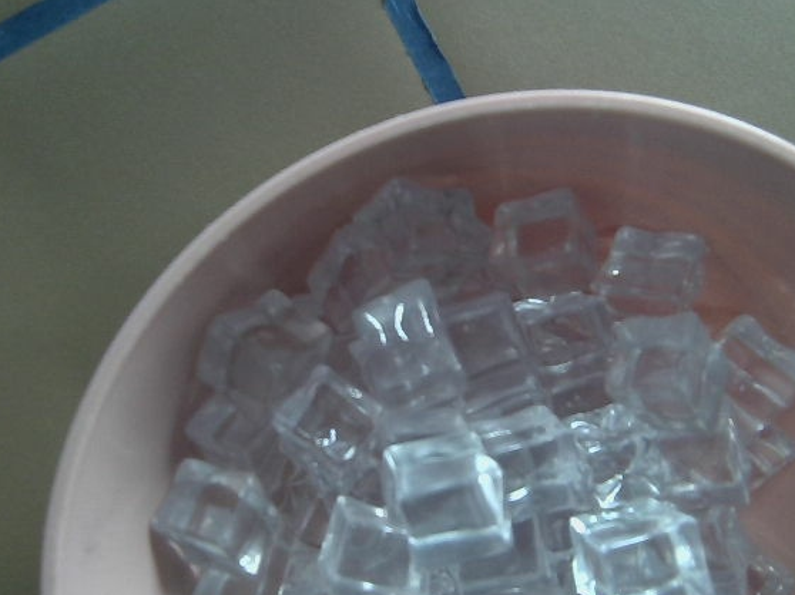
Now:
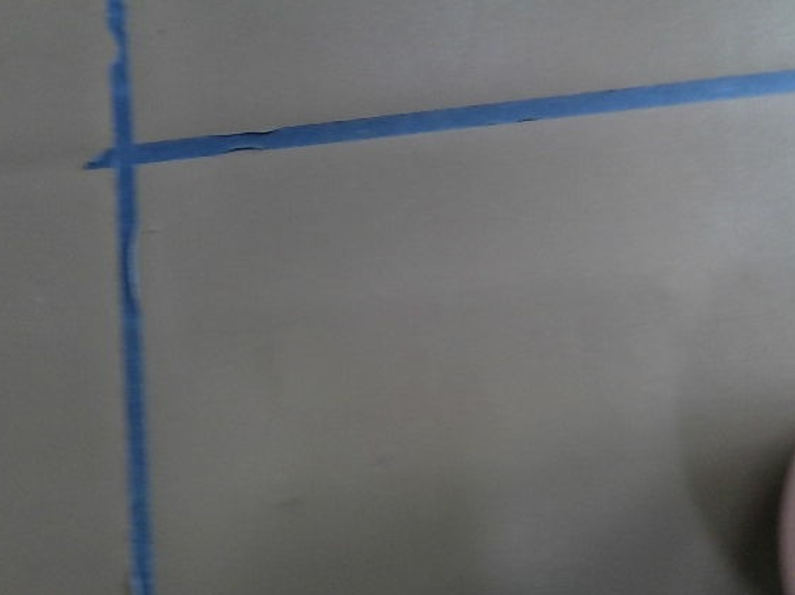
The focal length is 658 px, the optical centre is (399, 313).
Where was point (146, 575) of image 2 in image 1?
out of view
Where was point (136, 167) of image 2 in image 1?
out of view
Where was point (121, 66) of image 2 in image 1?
out of view
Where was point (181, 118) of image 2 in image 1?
out of view
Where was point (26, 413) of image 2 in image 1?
out of view
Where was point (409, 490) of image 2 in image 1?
out of view
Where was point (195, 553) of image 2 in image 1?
out of view
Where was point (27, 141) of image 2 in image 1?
out of view
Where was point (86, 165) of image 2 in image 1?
out of view
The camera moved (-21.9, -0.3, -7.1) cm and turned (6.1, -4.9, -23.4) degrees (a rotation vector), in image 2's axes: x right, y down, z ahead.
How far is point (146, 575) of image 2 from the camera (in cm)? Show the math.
Match in image 1: out of view, so can't triangulate
Depth ≈ 30.9 cm
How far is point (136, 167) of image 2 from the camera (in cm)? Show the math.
Match in image 1: out of view, so can't triangulate
Depth ≈ 31.4 cm
